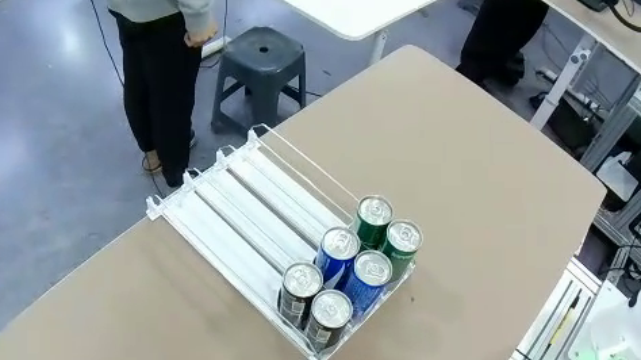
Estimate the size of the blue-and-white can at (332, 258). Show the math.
Real span ≈ 7.1 cm
Endpoints: (323, 275), (349, 229)
Span in the image = √((349 - 323)² + (275 - 229)²) = 53 px
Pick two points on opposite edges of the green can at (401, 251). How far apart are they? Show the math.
Real span ≈ 4.4 cm
Endpoints: (384, 243), (413, 257)
Span in the image = √((413 - 384)² + (257 - 243)²) = 32 px
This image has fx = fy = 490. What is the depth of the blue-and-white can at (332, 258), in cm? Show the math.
Distance = focal length · real span / span in the image = 490 · 7.1 / 53 = 65.6 cm
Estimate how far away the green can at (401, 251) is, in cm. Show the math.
Distance = focal length · real span / span in the image = 490 · 4.4 / 32 = 67.4 cm
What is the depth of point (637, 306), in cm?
79.1
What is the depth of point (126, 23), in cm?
115.5
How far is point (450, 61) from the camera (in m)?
2.570
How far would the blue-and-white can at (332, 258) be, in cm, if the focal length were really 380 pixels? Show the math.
Distance = focal length · real span / span in the image = 380 · 7.1 / 53 = 50.9 cm
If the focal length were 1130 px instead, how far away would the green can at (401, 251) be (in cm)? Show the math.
Distance = focal length · real span / span in the image = 1130 · 4.4 / 32 = 155.4 cm
